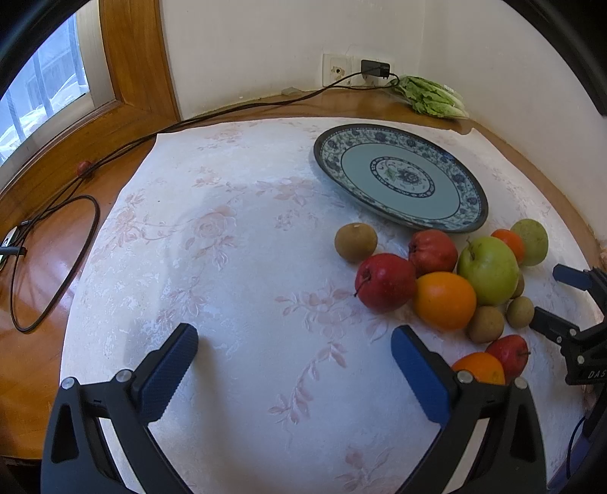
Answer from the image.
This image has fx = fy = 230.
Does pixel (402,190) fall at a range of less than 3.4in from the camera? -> nope
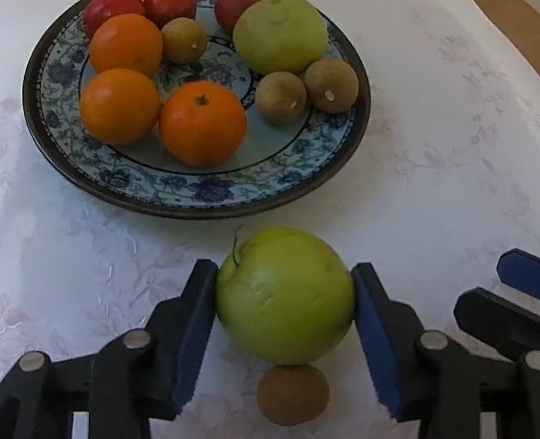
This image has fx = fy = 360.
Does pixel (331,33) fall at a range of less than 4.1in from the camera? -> nope
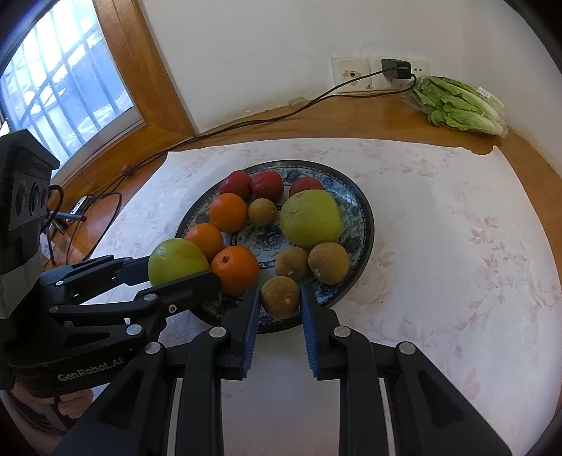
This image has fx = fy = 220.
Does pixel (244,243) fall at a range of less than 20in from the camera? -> yep
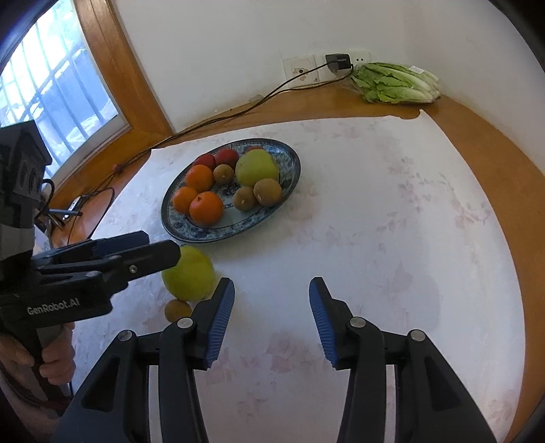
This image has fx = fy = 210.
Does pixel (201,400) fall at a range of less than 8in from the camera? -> yep
